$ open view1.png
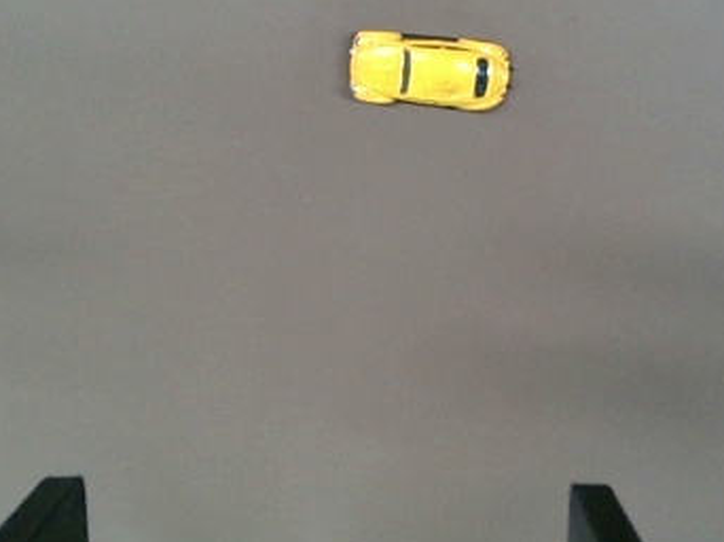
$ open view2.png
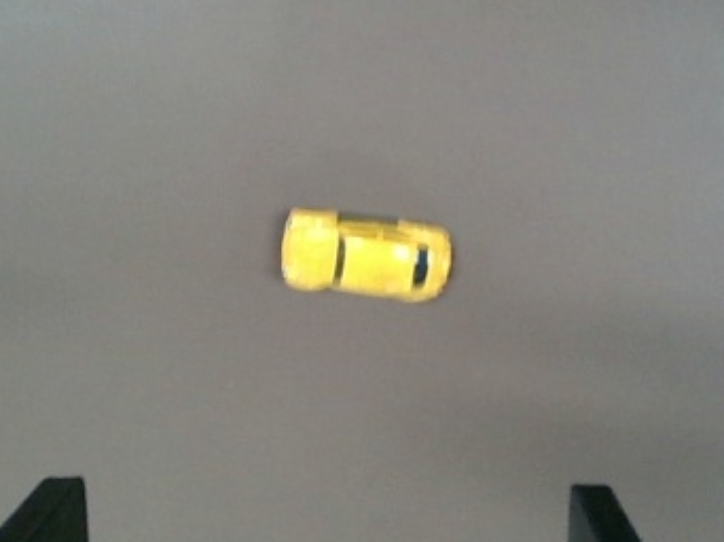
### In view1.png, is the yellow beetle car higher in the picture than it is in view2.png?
yes

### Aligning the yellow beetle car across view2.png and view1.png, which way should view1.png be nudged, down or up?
down

